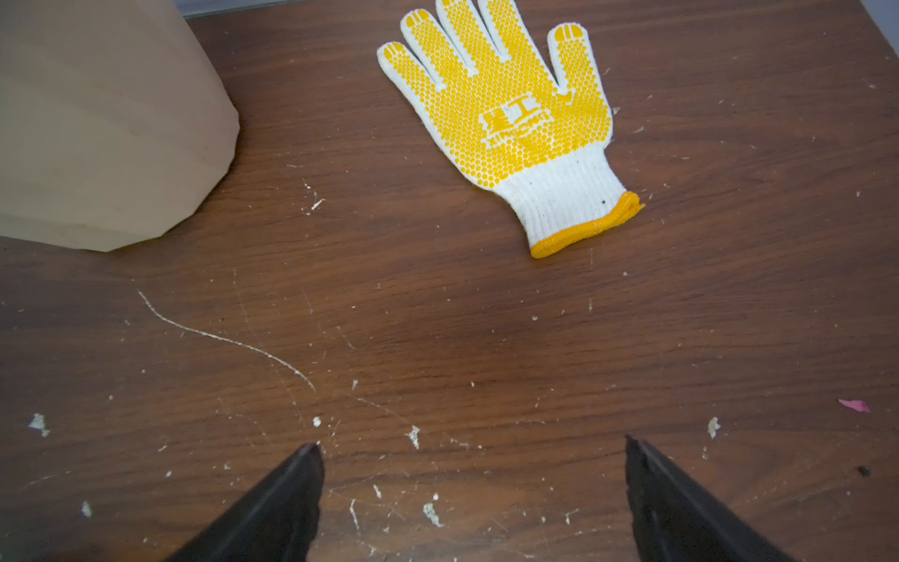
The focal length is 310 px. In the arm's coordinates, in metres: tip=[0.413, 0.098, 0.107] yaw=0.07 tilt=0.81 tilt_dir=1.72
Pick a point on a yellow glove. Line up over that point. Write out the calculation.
Yellow glove: at (506, 112)
Spot straight below the gripper: (477, 435)
Offset right in the image ≈ 0.025 m
Offset up in the image ≈ 0.198 m
Image right, in the arm's axes = (cos(yaw), sin(yaw)) = (cos(0.07), sin(0.07)) = (0.998, 0.070)
Image up, in the arm's axes = (-sin(yaw), cos(yaw)) = (-0.070, 0.998)
Move = offset right * image right + offset up * image up = 0.025 * (0.998, 0.070) + 0.198 * (-0.070, 0.998) = (0.011, 0.199) m
New position = tip + move = (0.413, 0.098) + (0.011, 0.199) = (0.424, 0.297) m
Length of the move = sqrt(0.011^2 + 0.199^2) = 0.199 m
Lined up before the move (within 0.02 m)? 0.199 >= 0.02, so no
